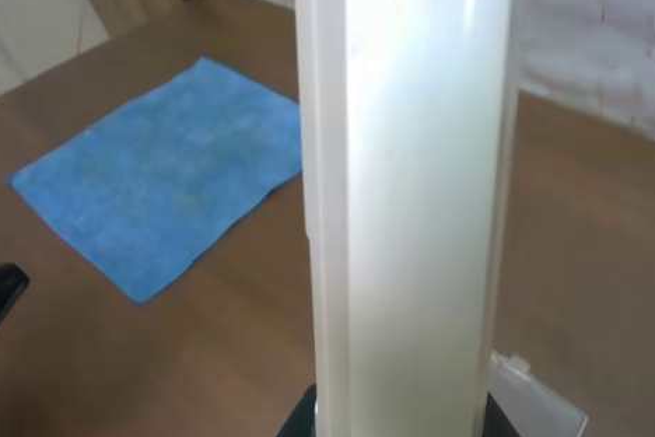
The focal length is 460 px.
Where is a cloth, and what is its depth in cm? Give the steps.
Pixel: (146, 188)
Edges: (73, 245), (259, 84)
Span in pixels = sqrt((259 - 73)**2 + (245 - 84)**2) = 246 px
Physical span ~ 30.9 cm
Distance = focal length * physical span / span in pixels = 460 * 30.9 / 246 = 57.8 cm
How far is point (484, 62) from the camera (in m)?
0.050
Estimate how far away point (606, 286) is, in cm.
41.2
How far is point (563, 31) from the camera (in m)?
0.509
